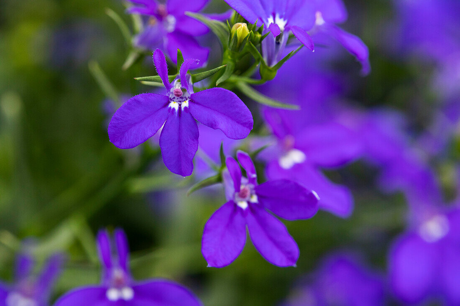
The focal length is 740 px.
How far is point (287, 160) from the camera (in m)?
0.098
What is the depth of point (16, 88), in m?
0.141
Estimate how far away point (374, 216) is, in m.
0.144
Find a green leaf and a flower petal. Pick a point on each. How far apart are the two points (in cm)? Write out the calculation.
Green leaf: at (263, 97), depth: about 8.4 cm
Flower petal: at (318, 184), depth: about 9.6 cm
Gap in the image plane: about 1.3 cm
Depth gap = 9.6 - 8.4 = 1.2 cm
Distance = sqrt(gap in the image plane^2 + depth gap^2) = sqrt(1.3^2 + 1.2^2) = 1.8 cm
